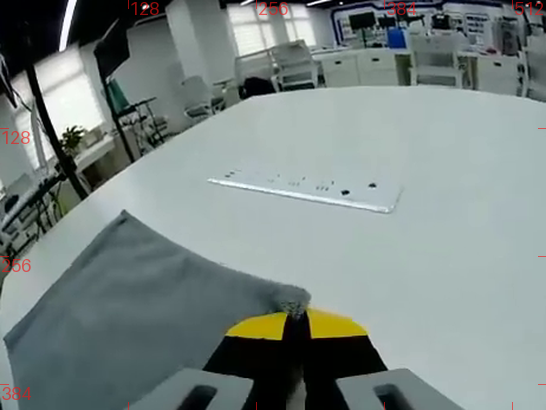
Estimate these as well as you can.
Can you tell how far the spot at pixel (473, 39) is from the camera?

329.9 cm.

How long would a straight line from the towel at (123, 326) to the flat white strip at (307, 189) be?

25.6 cm.

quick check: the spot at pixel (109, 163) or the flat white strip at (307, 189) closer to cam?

The flat white strip at (307, 189).

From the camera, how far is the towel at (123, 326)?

17.2 cm.

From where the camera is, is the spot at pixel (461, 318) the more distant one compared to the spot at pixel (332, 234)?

No.

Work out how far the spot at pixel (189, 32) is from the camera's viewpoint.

334.5 cm.

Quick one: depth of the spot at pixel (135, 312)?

18.7 cm.

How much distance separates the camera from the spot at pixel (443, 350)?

11.2 cm.

